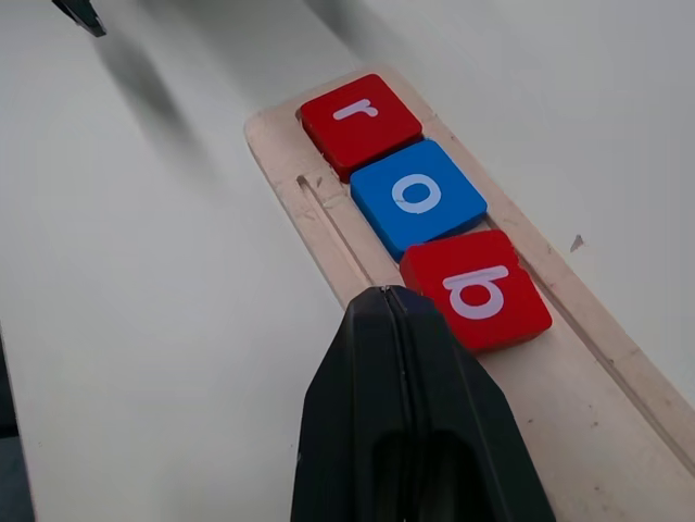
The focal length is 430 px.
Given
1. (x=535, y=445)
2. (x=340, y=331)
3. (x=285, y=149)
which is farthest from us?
(x=285, y=149)

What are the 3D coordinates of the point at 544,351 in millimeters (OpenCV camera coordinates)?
(58, 26, 123)

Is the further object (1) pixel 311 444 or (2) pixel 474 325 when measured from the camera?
(2) pixel 474 325

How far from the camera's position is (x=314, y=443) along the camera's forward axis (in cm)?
6.1

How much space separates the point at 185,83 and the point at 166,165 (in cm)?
4.0

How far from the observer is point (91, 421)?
125 mm

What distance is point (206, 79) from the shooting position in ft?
0.568

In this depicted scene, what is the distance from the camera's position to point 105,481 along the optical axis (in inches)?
4.67

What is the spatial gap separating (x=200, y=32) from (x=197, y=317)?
0.128m

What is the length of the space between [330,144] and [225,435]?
0.320 feet

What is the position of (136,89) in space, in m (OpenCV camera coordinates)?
(-0.083, -0.069, 0.172)

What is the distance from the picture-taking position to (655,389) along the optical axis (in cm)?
12.1

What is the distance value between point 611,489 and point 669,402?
31 mm

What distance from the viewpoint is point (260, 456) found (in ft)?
0.392

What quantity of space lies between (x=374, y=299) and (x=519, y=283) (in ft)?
0.189

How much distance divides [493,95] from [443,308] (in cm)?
9.8

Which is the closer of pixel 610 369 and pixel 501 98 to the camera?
pixel 610 369

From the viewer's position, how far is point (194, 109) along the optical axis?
0.167 meters

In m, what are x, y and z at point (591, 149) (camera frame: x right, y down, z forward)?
(0.092, -0.041, 0.157)

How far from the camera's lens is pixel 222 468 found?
0.119 metres

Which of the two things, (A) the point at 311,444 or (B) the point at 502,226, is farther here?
(B) the point at 502,226

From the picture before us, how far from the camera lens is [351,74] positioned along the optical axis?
6.66 inches

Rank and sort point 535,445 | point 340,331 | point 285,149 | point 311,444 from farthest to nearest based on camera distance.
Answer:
point 285,149, point 535,445, point 340,331, point 311,444
